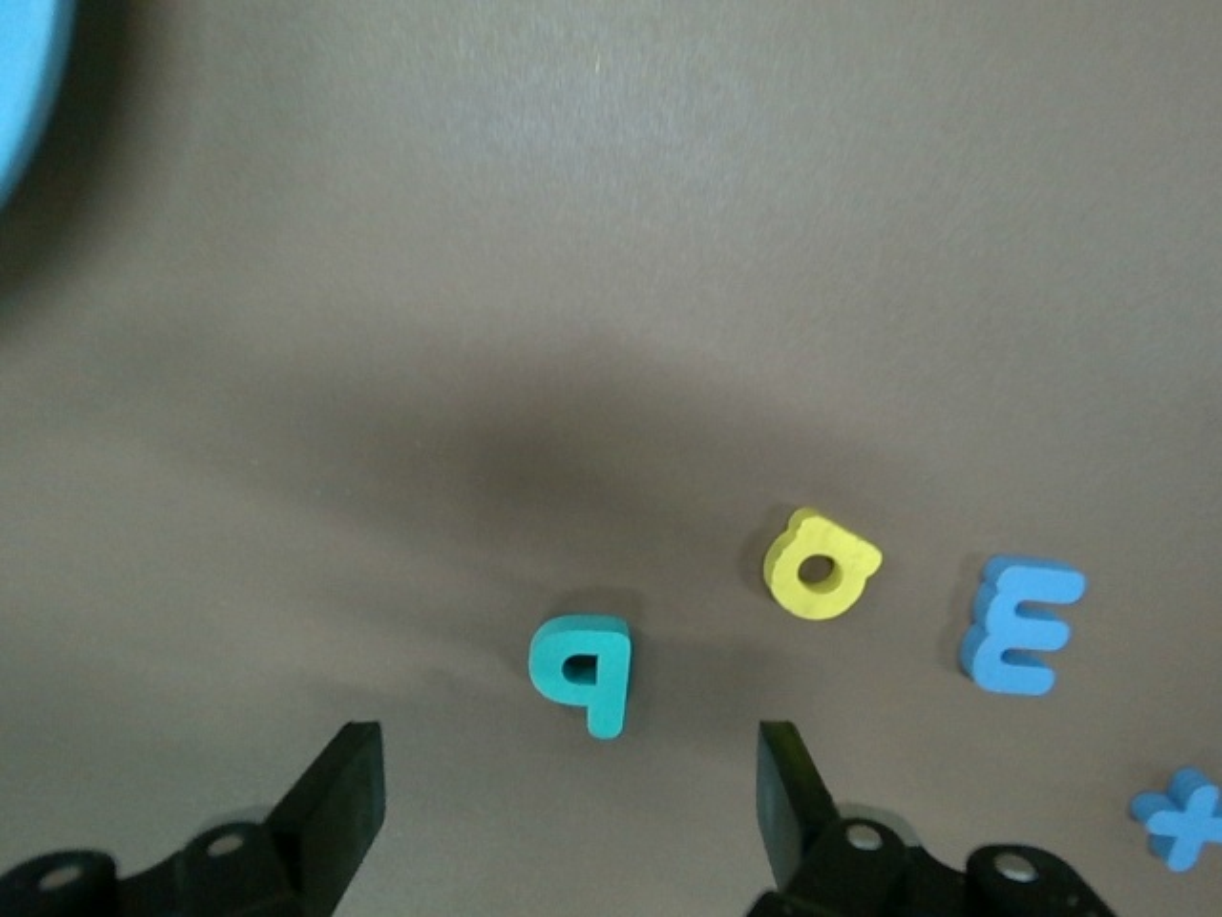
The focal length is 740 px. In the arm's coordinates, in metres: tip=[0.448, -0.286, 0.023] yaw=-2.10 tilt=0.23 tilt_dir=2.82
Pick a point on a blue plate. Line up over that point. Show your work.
Blue plate: at (35, 65)
Spot straight below the gripper: (571, 683)
Error right in the image ≈ -0.086 m
Error up in the image ≈ 0.137 m
Image right, in the arm's axes = (cos(yaw), sin(yaw)) = (cos(-2.10), sin(-2.10)) = (-0.505, -0.863)
Image up, in the arm's axes = (-sin(yaw), cos(yaw)) = (0.863, -0.505)
Move = error right × image right + error up × image up = -0.086 × (-0.505, -0.863) + 0.137 × (0.863, -0.505) = (0.162, 0.005) m
Target = tip + move = (0.448, -0.286) + (0.162, 0.005) = (0.610, -0.281) m
Length of the move = √(0.162² + 0.005²) = 0.162 m
Lined up to begin with (within 0.02 m)? 0.162 ≥ 0.02, so no
